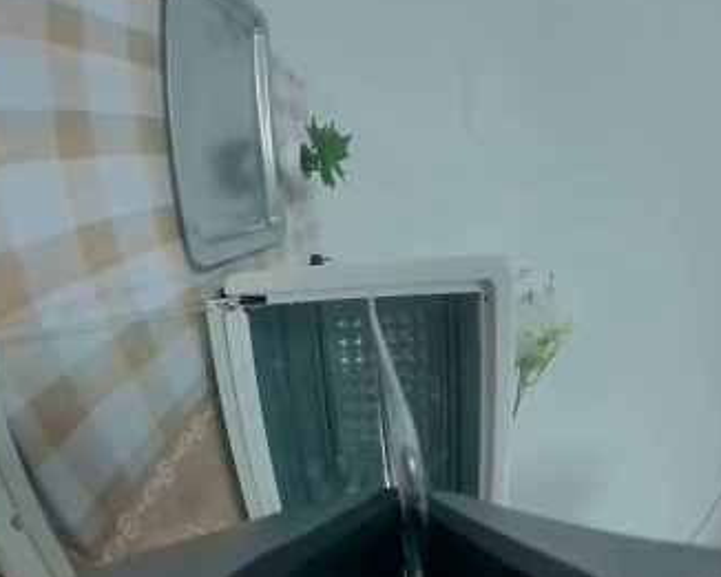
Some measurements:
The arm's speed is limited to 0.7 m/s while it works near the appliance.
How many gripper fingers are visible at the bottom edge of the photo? Two
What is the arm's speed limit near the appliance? 0.7 m/s
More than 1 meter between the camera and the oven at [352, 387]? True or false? False
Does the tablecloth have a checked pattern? Yes, it does.
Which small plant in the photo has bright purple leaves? None does; the small potted plant has green leaves, not purple ones.
